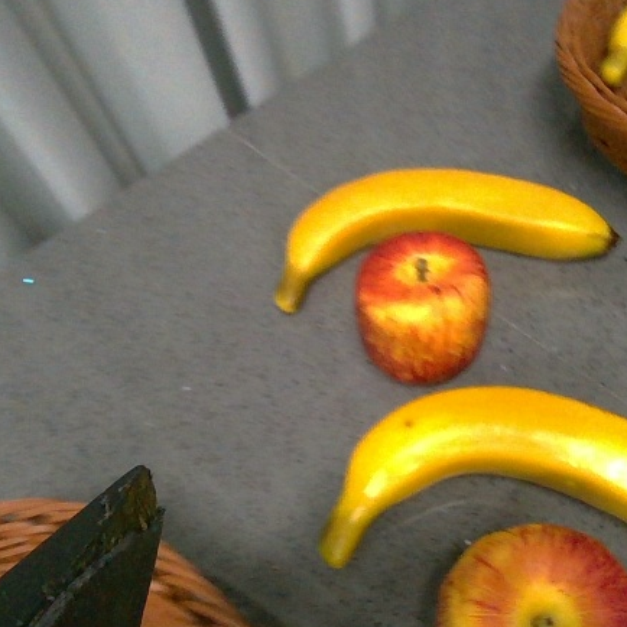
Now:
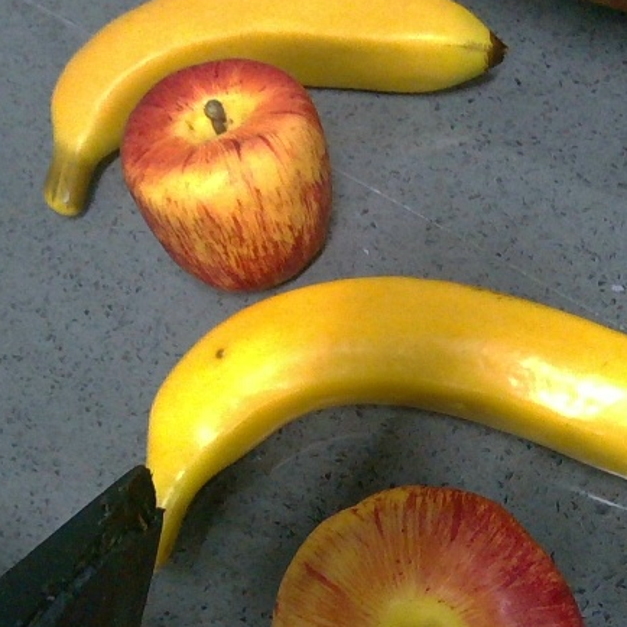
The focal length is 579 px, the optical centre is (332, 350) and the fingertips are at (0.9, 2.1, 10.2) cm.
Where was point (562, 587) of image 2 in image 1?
out of view
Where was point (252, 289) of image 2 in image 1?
[421, 383]
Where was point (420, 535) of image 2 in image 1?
[550, 548]
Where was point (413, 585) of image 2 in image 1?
[545, 577]
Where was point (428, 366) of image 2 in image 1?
[553, 452]
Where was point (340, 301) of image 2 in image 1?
[495, 400]
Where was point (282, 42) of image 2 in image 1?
[457, 215]
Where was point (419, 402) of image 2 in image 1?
[540, 479]
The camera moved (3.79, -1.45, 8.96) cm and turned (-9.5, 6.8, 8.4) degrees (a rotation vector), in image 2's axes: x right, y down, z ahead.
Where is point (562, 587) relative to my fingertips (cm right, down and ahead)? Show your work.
In image 1: out of view, so can't triangulate
Estimated depth ≈ 11.5 cm
Right of the camera = (x - centre x) × depth / focal length = (562 - 332) × 11.5 / 579 = 4.6 cm
Down from the camera = (y - centre y) × depth / focal length = (587 - 350) × 11.5 / 579 = 4.7 cm
Offset = (right, down, depth) - fingertips = (4.6, 4.7, 11.5) - (0.9, 2.1, 10.2) = (3.7, 2.6, 1.3) cm
Between the fingers? no
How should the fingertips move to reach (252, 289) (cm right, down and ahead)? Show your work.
In image 1: (421, 383)
Lens distortion: small
Without the rotation = (421, 383) rotated by (9.5, -6.8, -8.4) degrees = (349, 279)
Parallax in x = 349 - 252 = 97 px
Pixels from centre = 349 - 332 = 17 px
Depth = (focal length × move right - pixels from centre × move ahead) / parallax = (579 × 3.79 - 17 × 8.96) / 97 = (2194.41 - 152.32) / 97 = 2042.09 / 97 = 21.1 cm
Right of the camera = (x - centre x) × depth / focal length = (252 - 332) × 21.1 / 579 = -2.9 cm
Down from the camera = (y - centre y) × depth / focal length = (289 - 350) × 21.1 / 579 = -2.2 cm
Offset = (right, down, depth) - fingertips = (-2.9, -2.2, 21.1) - (0.9, 2.1, 10.2) = (-3.8, -4.3, 10.9) cm
Between the fingers? no
